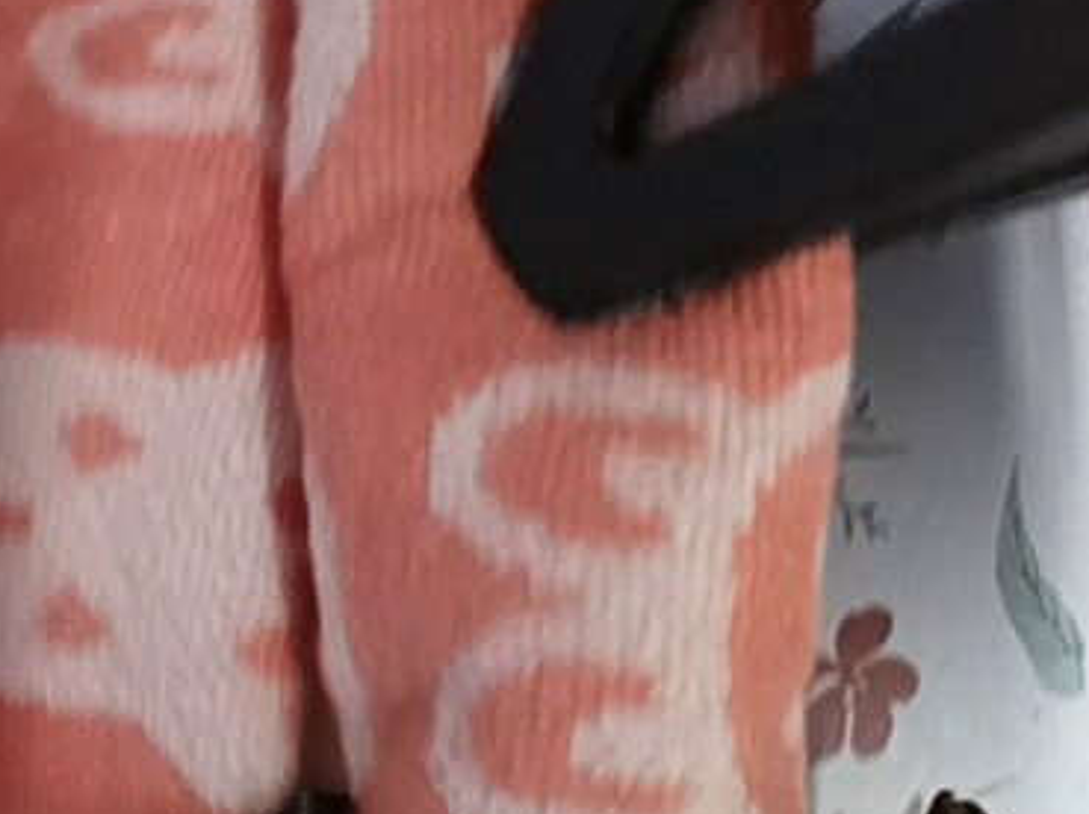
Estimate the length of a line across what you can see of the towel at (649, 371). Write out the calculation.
True span ≈ 4.8 cm
Endpoints: (293, 371), (845, 371)
Span in the image = 845 − 293 = 552 px
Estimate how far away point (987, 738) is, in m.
0.116
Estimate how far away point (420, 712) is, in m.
0.077
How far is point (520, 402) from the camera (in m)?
0.079
